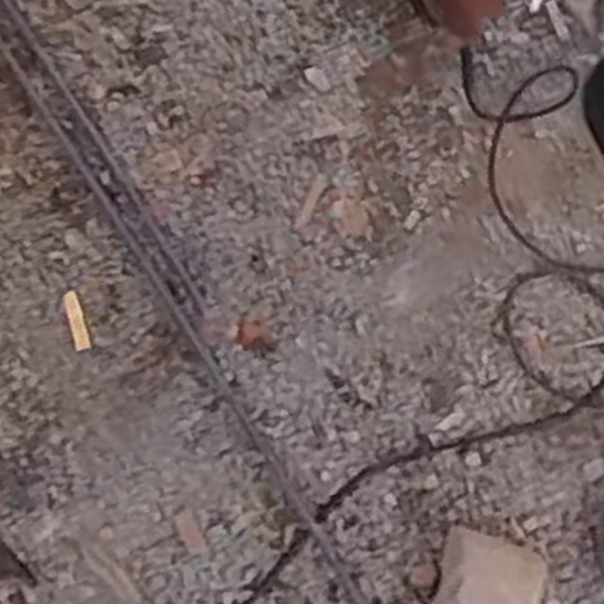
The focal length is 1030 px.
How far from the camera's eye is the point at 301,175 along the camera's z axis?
3.431ft

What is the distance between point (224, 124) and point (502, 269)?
12.60 inches

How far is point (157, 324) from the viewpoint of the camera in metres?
1.027

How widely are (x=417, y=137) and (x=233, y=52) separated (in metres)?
0.213

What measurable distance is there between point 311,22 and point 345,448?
0.445 meters

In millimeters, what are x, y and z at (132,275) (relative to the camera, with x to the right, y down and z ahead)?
(-170, -27, 1033)

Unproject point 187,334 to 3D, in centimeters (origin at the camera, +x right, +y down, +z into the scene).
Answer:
(-11.4, 3.3, 102.7)

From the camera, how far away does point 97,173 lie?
3.425 feet

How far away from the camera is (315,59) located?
1.070 m

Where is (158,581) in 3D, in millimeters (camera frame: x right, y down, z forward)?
(-136, 264, 991)

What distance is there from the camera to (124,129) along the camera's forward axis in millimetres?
1053

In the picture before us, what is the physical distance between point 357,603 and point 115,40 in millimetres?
615

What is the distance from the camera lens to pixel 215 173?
3.435ft

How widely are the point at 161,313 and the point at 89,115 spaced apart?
0.220 meters

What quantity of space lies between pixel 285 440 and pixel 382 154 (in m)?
0.308

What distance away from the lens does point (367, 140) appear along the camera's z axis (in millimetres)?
1060

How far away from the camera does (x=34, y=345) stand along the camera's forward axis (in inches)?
40.26

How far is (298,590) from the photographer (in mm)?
994
